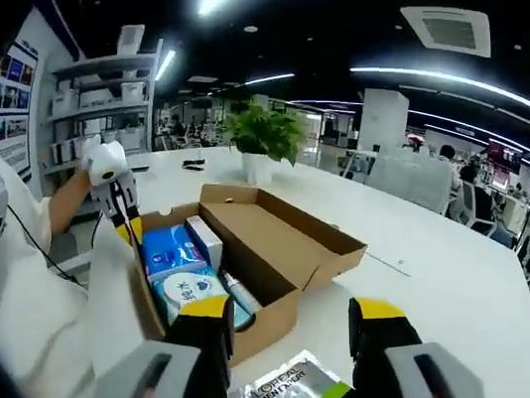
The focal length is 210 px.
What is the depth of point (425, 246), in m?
0.518
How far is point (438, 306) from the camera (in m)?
0.296
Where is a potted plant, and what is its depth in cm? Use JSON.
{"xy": [266, 136], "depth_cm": 80.0}
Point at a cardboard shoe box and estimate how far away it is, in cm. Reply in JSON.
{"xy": [282, 251], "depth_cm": 31.5}
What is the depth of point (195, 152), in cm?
154.4
